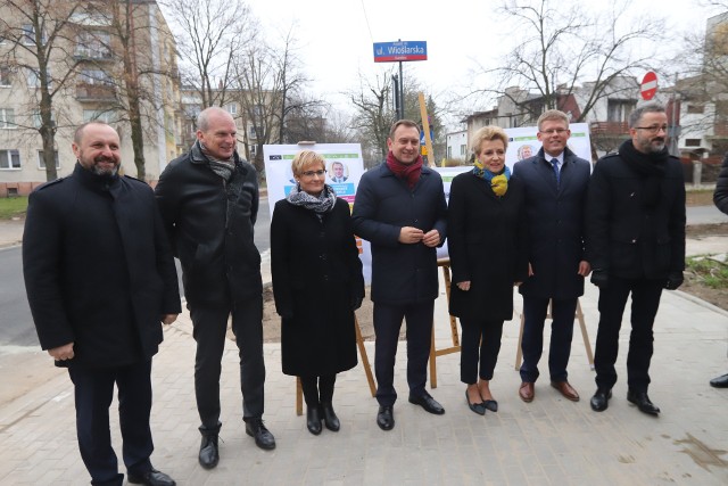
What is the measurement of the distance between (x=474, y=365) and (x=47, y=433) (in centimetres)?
328

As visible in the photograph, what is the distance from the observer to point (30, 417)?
376 cm

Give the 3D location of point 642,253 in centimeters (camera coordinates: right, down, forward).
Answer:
(198, 7, 332)

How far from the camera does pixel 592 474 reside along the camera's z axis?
2.80 meters

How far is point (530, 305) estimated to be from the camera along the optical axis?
3744mm

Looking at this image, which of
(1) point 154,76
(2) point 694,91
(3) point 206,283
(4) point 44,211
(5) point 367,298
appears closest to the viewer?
(4) point 44,211

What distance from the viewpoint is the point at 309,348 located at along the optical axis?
3295 millimetres

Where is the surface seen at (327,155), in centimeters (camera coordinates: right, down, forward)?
(-36, -85, 451)

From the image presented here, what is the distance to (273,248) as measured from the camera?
10.4 ft

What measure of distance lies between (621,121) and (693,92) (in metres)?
26.8

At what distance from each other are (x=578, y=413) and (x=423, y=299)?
1479 mm

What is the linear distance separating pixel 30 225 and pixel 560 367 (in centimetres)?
380

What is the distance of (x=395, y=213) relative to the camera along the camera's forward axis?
11.0 ft

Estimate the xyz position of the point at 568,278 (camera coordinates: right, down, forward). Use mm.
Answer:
(1555, 269, 3551)

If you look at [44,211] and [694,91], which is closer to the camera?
[44,211]

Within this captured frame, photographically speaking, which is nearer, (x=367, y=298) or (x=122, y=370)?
(x=122, y=370)

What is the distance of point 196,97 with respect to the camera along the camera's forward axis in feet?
142

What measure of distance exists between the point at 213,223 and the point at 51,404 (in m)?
2.50

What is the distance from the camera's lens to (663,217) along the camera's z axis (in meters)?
3.34

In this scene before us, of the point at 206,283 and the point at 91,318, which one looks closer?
the point at 91,318

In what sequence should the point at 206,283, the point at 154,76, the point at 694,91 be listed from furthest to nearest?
the point at 154,76, the point at 694,91, the point at 206,283

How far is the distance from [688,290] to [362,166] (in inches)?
220

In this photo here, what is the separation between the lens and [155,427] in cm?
355
